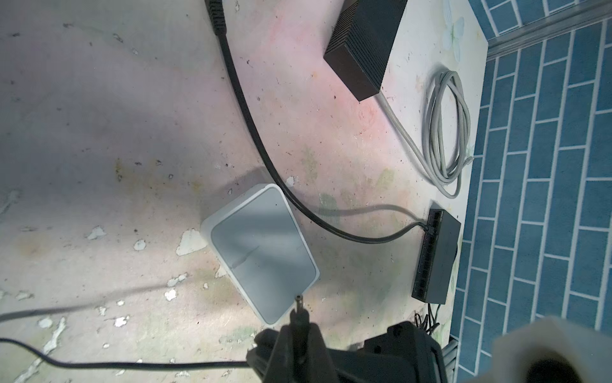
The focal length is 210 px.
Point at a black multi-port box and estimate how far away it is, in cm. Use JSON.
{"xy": [437, 255], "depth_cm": 38.9}
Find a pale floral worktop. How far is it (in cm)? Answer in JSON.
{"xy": [99, 132], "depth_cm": 12.8}
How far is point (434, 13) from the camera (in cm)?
35.5
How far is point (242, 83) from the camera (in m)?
0.18
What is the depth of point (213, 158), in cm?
16.8
